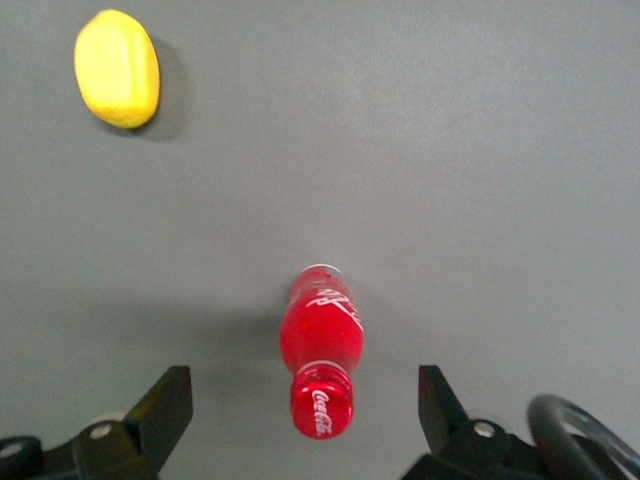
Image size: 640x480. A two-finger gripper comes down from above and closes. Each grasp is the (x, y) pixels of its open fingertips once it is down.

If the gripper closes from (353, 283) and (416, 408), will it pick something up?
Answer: No

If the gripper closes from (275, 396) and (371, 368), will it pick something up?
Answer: Yes

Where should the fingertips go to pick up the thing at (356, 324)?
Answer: [[262, 408], [373, 331]]

